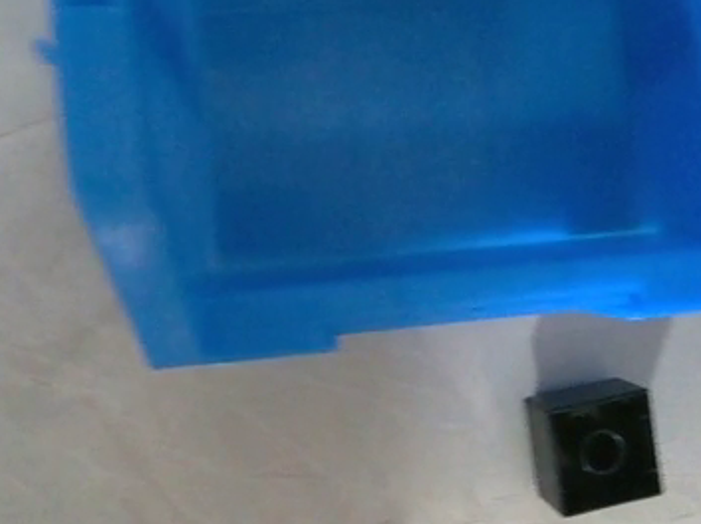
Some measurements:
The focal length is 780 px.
Does the small black cube @ (590, 429) span less than 14 millimetres in width?
=> No.
Must the small black cube @ (590, 429) go left or right to be in the horizontal centre of the picture?
=> left
